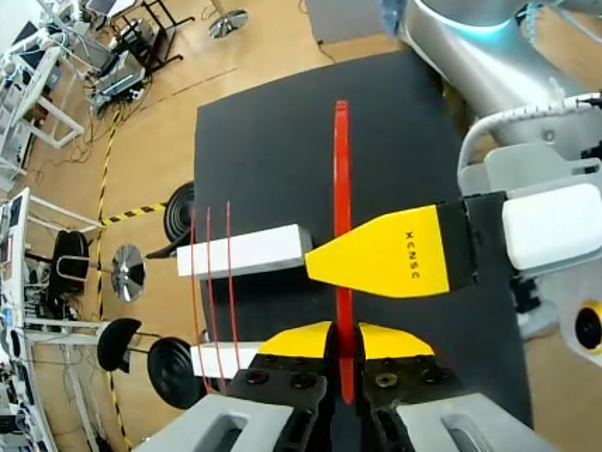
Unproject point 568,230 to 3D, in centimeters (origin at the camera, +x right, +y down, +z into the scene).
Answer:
(7.1, 0.3, 5.6)

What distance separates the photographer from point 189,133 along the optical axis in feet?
6.111

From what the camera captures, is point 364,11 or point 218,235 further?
point 364,11

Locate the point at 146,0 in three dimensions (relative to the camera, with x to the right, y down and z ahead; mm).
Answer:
(-2218, -2819, 2703)

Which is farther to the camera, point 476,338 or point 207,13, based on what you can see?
point 207,13

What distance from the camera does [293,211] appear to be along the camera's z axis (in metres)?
0.681

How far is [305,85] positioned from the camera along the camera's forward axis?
759mm

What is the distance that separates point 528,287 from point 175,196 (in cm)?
162.3

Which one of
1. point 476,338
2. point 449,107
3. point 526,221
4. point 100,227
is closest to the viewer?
point 526,221

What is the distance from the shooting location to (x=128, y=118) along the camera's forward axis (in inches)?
83.74

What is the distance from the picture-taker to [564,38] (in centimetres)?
127.9

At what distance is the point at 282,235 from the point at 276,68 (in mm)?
1648

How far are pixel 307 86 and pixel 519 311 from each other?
1232 mm

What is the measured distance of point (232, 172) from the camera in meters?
0.750

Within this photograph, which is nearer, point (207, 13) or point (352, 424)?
point (352, 424)

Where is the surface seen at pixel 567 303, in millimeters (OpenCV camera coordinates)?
(133, 45, 103)

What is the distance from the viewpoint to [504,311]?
0.505m

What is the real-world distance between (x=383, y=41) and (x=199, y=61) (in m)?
1.458

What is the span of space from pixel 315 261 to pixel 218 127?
795mm

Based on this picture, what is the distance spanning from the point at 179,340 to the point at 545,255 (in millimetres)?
1299

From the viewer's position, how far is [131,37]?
1803 millimetres

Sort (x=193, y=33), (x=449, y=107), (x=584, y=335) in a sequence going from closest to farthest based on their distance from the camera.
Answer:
(x=584, y=335) → (x=449, y=107) → (x=193, y=33)

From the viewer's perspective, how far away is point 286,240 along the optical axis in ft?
1.810
